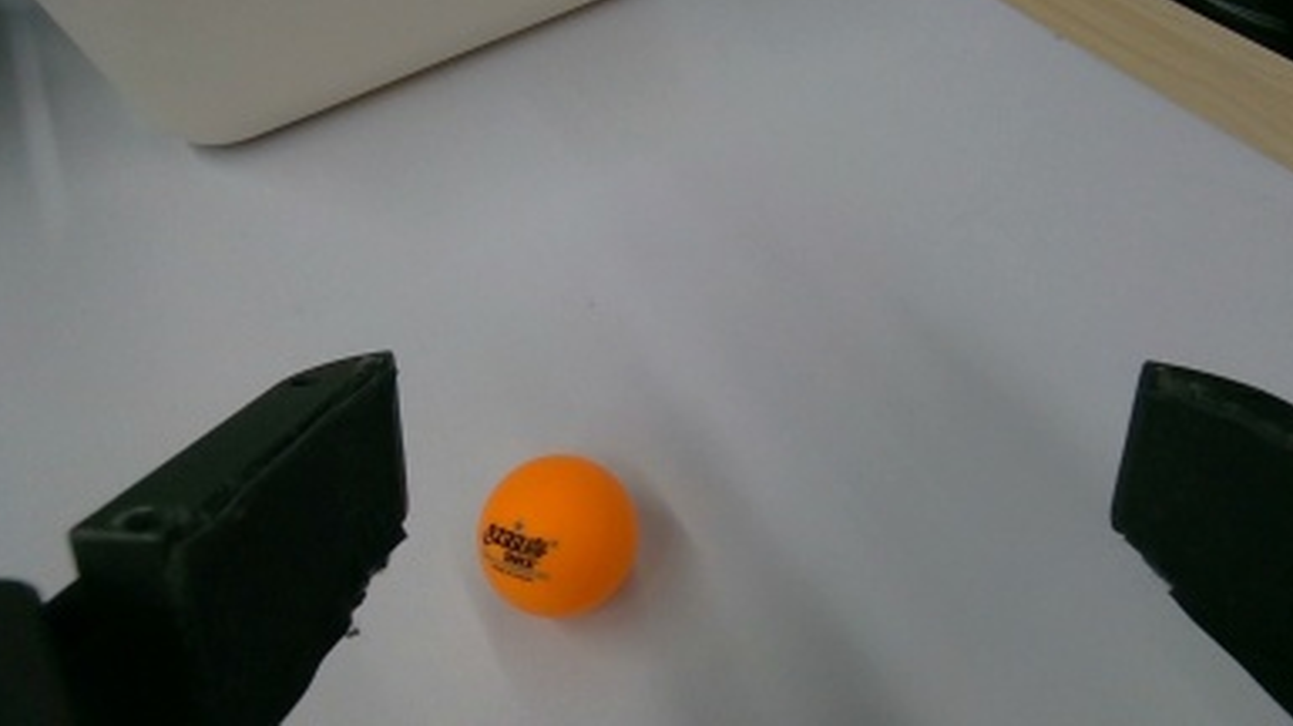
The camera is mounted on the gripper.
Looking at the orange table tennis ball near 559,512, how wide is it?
3.8 centimetres
